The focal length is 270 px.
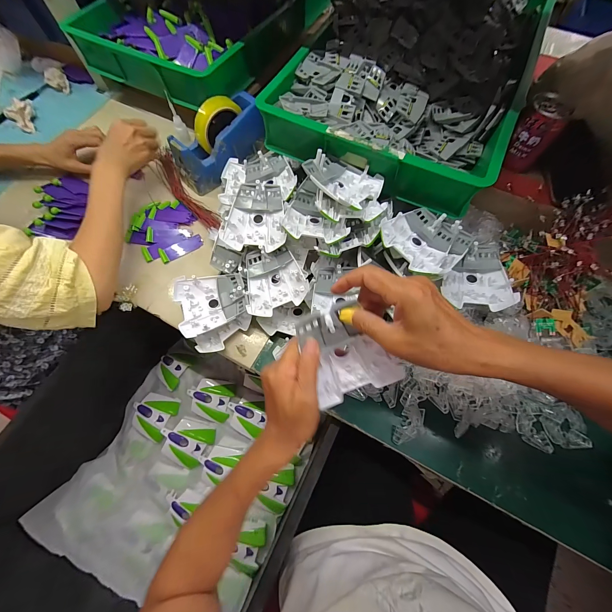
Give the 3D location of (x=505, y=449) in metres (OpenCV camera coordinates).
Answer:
(0.282, 0.202, 0.384)

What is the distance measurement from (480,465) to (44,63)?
124.7 cm

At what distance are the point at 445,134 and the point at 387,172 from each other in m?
0.129

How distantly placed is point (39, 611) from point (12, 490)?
0.186 meters

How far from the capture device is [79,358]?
534 millimetres

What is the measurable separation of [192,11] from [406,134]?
50.7 cm

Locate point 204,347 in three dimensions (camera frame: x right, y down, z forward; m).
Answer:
(-0.158, 0.064, 0.424)

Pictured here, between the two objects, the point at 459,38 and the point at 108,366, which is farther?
the point at 108,366

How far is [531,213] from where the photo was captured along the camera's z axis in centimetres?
45.4

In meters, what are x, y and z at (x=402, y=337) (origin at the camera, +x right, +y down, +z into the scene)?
(0.080, 0.026, 0.226)

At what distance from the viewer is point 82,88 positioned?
687 mm

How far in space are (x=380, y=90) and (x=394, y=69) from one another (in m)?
0.043

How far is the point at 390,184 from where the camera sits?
44.5 centimetres

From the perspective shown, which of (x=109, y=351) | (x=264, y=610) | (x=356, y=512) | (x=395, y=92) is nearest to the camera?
(x=264, y=610)

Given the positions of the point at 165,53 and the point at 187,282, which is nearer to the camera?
the point at 187,282

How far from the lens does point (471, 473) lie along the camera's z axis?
37.8 centimetres

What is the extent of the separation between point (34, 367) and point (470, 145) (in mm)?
843

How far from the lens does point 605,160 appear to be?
1.425 ft

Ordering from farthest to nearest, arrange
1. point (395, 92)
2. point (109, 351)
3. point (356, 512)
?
point (109, 351) > point (356, 512) > point (395, 92)

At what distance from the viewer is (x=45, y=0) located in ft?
1.725

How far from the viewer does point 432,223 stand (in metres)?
0.410

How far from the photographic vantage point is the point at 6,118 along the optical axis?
0.634m

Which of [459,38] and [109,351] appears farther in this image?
[109,351]
